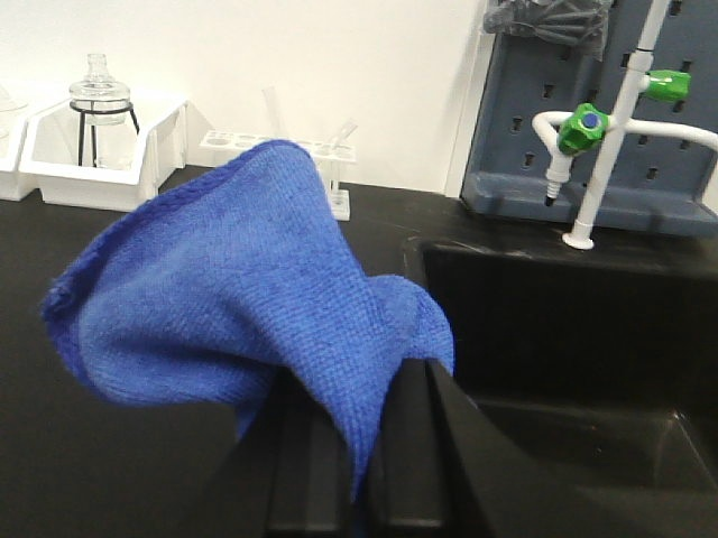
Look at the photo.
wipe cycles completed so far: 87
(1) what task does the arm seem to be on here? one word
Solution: Wiping
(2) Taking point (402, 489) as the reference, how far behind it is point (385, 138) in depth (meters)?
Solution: 0.847
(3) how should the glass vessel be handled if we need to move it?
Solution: Gently, it's breakable
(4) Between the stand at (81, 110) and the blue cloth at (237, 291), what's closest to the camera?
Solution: blue cloth
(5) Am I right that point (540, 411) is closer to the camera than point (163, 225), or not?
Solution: nope
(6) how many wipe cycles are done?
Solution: 87 wipe cycles are done so far.
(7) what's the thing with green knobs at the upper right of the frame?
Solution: It's a white lab-style tap with green valve handles.
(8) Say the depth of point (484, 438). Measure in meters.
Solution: 0.086
